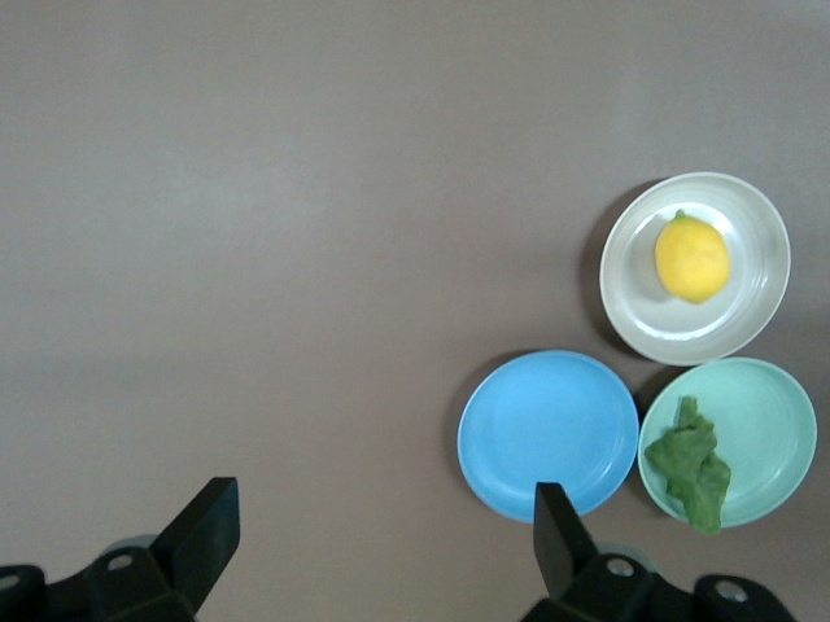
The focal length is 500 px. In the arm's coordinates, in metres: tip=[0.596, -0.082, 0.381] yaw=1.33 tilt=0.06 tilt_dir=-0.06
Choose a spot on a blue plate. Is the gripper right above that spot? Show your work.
Blue plate: at (551, 417)
Going straight down, the gripper lands at: (406, 323)
Error right in the image ≈ 0.159 m
Error up in the image ≈ -0.108 m
Image right, in the arm's axes = (cos(yaw), sin(yaw)) = (cos(1.33), sin(1.33)) = (0.238, 0.971)
Image up, in the arm's axes = (-sin(yaw), cos(yaw)) = (-0.971, 0.238)
Move = error right · image right + error up · image up = 0.159 · (0.238, 0.971) + (-0.108) · (-0.971, 0.238) = (0.143, 0.129) m
Target = tip + move = (0.596, -0.082) + (0.143, 0.129) = (0.739, 0.047) m
Distance to move = √(0.143² + 0.129²) = 0.193 m
Lined up (within 0.02 m)? 0.193 ≥ 0.02, so no
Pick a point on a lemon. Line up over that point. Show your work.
Lemon: at (690, 249)
Going straight down, the gripper lands at: (406, 323)
Error right in the image ≈ 0.272 m
Error up in the image ≈ 0.076 m
Image right, in the arm's axes = (cos(yaw), sin(yaw)) = (cos(1.33), sin(1.33)) = (0.238, 0.971)
Image up, in the arm's axes = (-sin(yaw), cos(yaw)) = (-0.971, 0.238)
Move = error right · image right + error up · image up = 0.272 · (0.238, 0.971) + 0.076 · (-0.971, 0.238) = (-0.009, 0.282) m
Target = tip + move = (0.596, -0.082) + (-0.009, 0.282) = (0.587, 0.200) m
Distance to move = √((-0.009)² + 0.282²) = 0.282 m
Lined up to begin with (within 0.02 m)? 0.282 ≥ 0.02, so no
